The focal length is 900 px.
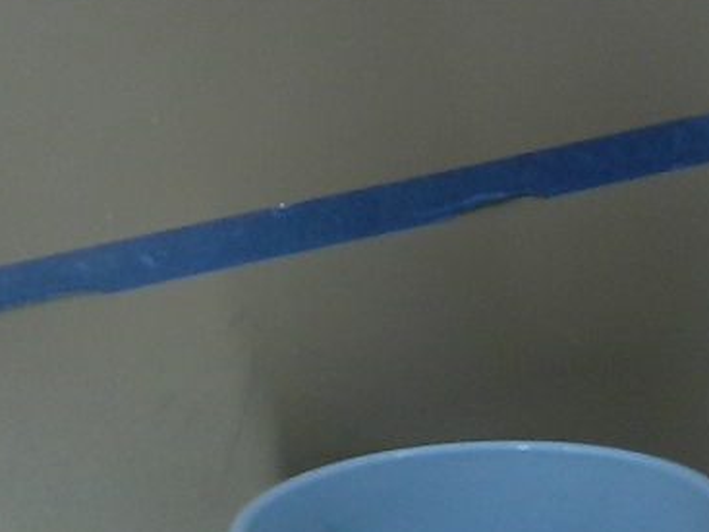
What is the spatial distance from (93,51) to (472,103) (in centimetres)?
7.6

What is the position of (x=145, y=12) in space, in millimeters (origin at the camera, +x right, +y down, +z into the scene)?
(-41, -50, 183)

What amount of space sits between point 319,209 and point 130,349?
47mm

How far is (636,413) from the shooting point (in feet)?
0.597

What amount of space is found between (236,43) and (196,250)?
0.042m

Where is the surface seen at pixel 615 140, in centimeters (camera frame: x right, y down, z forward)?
(5.3, -2.6, 18.4)

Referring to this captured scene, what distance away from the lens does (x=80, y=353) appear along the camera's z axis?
0.589 feet

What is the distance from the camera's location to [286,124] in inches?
7.20

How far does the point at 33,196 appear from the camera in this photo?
0.181 meters

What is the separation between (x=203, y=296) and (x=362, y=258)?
0.033m

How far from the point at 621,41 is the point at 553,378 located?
7.0 centimetres

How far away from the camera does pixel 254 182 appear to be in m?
0.182

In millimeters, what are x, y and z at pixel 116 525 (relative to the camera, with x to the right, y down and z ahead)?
(-48, 52, 178)

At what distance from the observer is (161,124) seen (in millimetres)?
182

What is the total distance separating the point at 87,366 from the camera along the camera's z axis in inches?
7.07

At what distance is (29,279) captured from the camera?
18.0cm

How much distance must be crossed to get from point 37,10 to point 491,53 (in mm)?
90

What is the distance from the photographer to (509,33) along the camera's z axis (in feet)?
0.607
